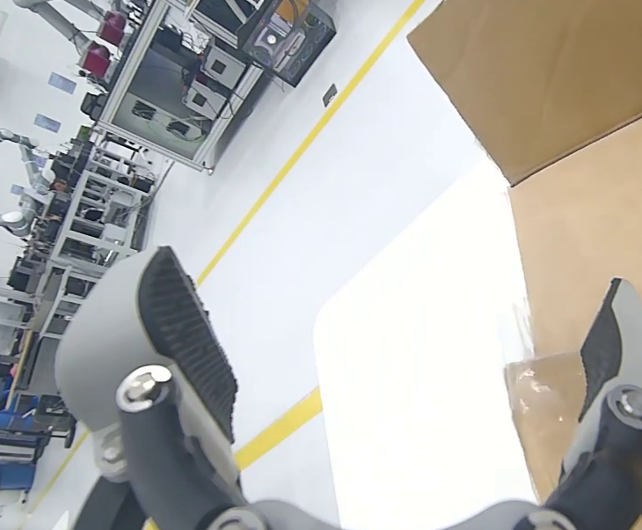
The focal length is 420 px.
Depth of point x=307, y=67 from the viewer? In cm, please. 266.8 cm
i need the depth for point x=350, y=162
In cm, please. 194.4 cm
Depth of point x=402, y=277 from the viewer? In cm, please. 57.5 cm
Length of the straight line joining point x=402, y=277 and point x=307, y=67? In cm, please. 245.1 cm
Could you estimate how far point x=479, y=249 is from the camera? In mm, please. 481 mm
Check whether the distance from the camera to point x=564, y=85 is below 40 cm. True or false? true
